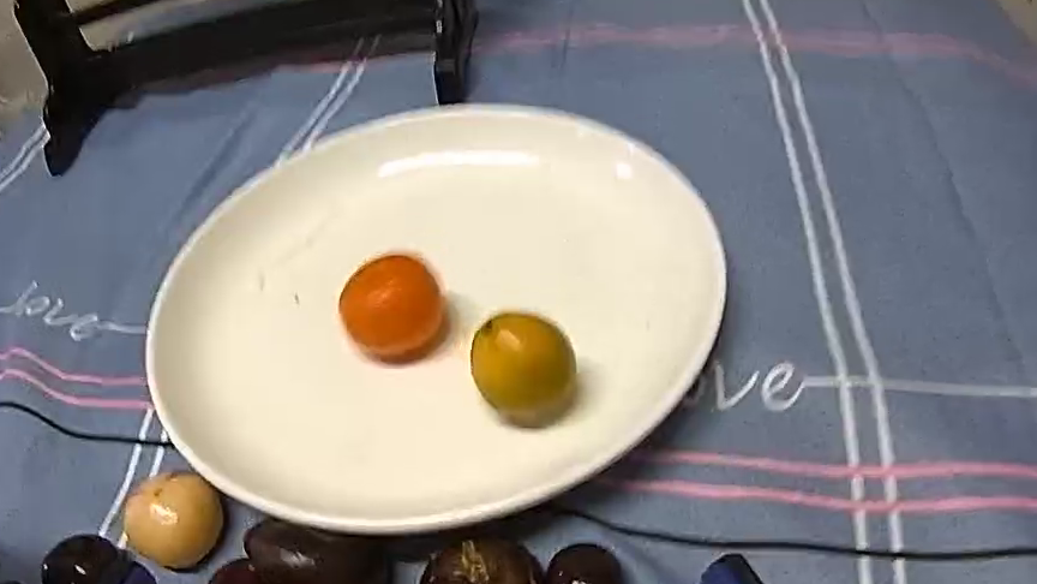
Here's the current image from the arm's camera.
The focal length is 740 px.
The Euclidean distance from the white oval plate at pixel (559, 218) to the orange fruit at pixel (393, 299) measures 11 centimetres.
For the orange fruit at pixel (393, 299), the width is 4 centimetres.
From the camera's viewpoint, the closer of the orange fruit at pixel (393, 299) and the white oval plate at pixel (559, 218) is the orange fruit.
